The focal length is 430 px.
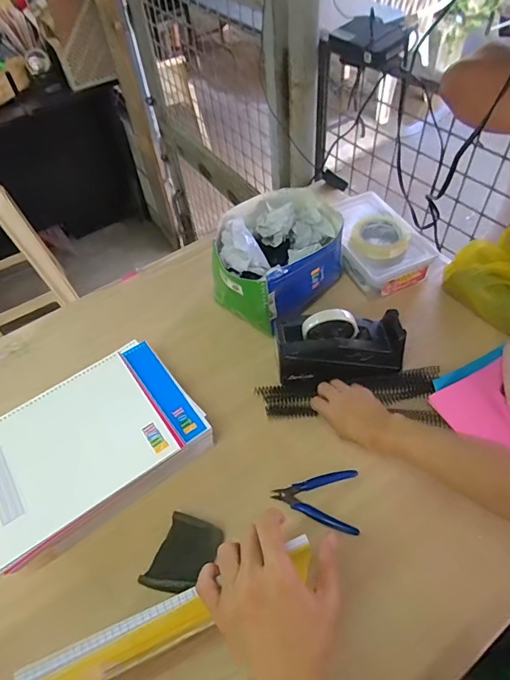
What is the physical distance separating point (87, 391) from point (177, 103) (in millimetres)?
1508

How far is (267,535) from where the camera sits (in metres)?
0.349

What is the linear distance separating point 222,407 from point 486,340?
0.482 metres

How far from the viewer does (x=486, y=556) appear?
504 millimetres

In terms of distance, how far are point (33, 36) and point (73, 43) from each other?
0.259 metres

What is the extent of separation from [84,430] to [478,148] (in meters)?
0.806

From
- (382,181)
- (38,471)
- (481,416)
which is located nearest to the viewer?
(38,471)

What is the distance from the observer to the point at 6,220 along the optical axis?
6.200 feet

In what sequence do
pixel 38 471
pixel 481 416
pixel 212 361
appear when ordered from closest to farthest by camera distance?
1. pixel 38 471
2. pixel 481 416
3. pixel 212 361

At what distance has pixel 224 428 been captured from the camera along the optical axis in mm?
701

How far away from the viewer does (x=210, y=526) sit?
1.888 feet

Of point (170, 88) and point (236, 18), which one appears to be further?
point (170, 88)

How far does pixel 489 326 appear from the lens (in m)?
0.765

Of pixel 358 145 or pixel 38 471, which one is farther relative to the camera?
pixel 358 145

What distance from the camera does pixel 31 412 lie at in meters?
0.619

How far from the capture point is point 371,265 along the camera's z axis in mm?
850

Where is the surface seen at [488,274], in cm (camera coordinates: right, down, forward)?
(41.0, -11.5, 75.2)

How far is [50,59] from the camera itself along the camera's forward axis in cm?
192.1

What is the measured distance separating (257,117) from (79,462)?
101.8 cm

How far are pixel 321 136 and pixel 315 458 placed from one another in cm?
81.4

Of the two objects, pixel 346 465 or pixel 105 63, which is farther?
pixel 105 63

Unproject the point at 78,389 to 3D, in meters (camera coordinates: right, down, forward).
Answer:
(-0.265, 0.074, 0.641)

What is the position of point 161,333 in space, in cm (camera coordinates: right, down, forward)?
(-19.4, -1.3, 89.0)
